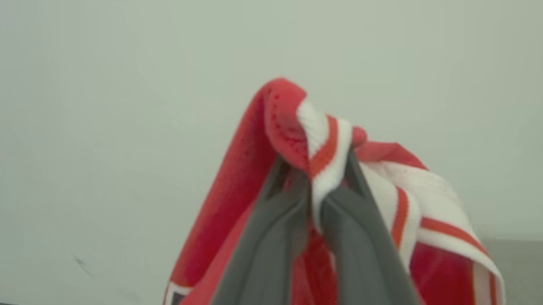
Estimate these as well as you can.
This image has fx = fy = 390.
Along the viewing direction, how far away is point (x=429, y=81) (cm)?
46.9 cm
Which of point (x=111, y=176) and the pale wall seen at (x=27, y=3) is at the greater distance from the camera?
point (x=111, y=176)
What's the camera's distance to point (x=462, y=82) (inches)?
18.1 in
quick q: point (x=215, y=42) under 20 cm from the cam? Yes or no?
no
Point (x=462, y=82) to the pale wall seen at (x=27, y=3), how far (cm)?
59.8 cm
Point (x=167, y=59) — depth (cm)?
53.5 cm
